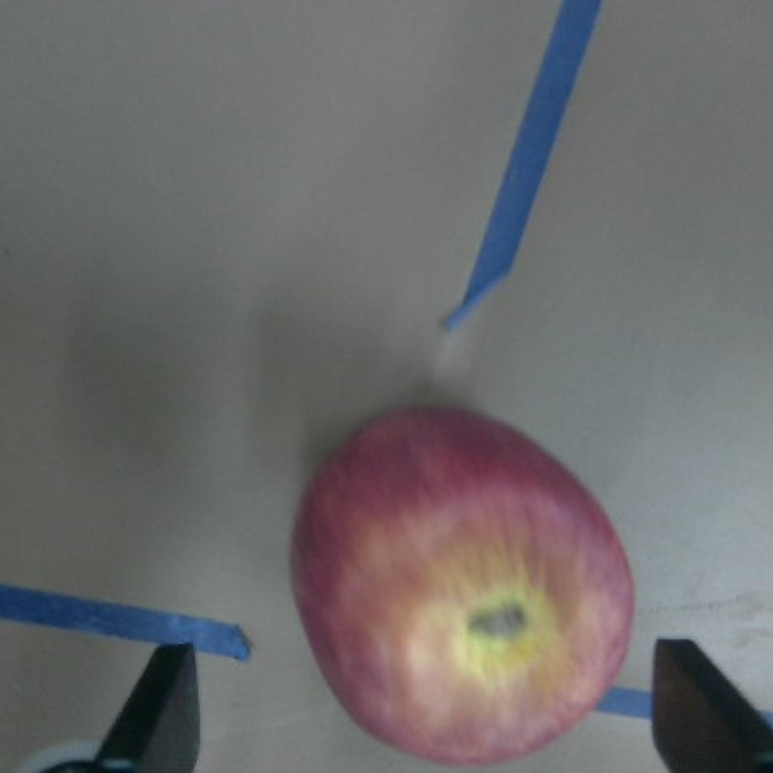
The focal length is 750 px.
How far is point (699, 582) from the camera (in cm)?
24.0
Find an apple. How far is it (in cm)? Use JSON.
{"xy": [459, 570], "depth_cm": 16.2}
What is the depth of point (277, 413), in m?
0.202
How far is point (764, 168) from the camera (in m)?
0.207
